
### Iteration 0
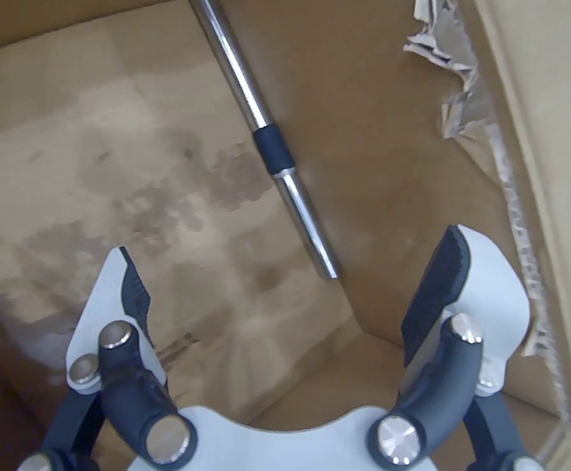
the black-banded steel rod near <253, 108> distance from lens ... 21.6 cm.
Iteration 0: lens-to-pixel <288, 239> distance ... 23.9 cm.

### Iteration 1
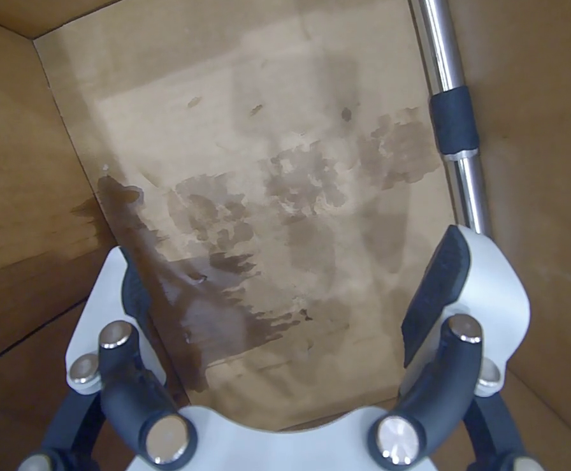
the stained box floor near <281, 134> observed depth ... 17.5 cm.

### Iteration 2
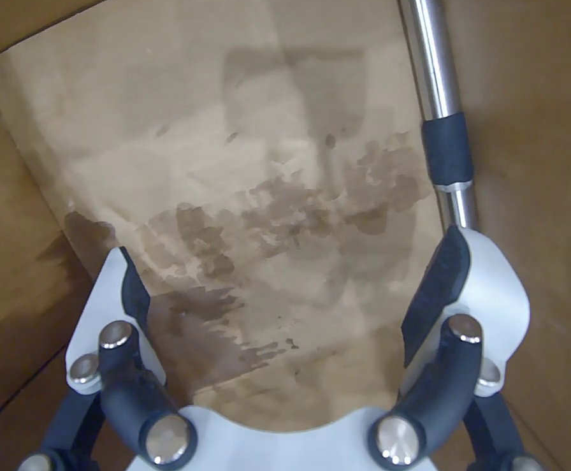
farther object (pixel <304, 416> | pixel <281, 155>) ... Pixel <304, 416>.
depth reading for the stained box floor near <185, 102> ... 17.1 cm.

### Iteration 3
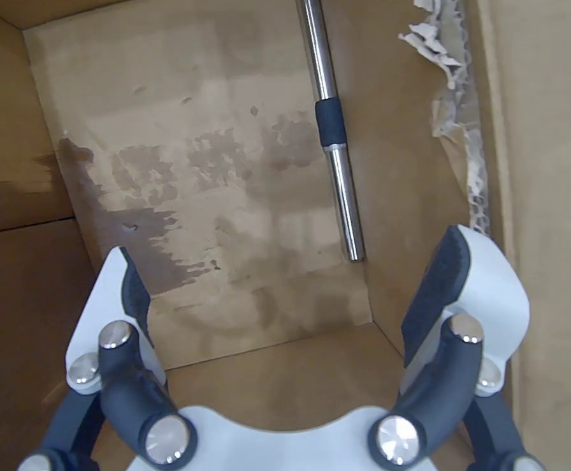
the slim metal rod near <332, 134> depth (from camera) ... 22.3 cm.
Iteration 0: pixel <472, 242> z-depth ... 8.9 cm.

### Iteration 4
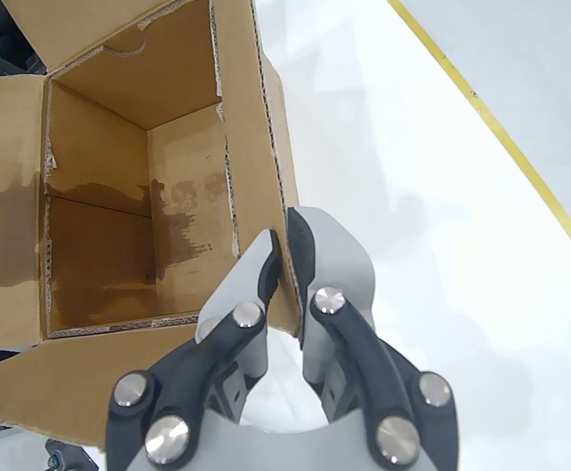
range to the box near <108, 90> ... 36.8 cm.

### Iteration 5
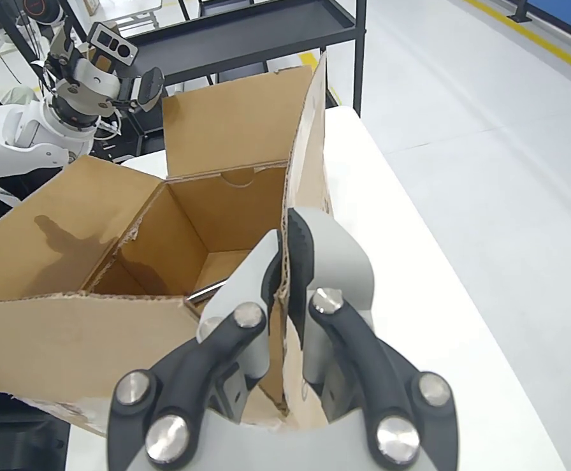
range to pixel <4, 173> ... 48.3 cm.
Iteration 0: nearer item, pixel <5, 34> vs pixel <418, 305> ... Pixel <418, 305>.
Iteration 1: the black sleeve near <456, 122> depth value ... 15.7 cm.
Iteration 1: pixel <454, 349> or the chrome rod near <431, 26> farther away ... The chrome rod near <431, 26>.
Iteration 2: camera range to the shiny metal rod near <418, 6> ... 14.3 cm.
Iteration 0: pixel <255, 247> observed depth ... 22.8 cm.
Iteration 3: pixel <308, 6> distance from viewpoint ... 20.7 cm.
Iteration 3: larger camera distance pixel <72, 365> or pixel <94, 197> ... Pixel <94, 197>.
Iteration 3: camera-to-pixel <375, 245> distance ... 22.0 cm.
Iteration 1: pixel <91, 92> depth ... 17.2 cm.
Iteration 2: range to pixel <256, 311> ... 20.1 cm.
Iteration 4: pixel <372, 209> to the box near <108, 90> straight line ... 34.8 cm.
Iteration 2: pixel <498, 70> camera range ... 12.4 cm.
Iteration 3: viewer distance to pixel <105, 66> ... 21.8 cm.
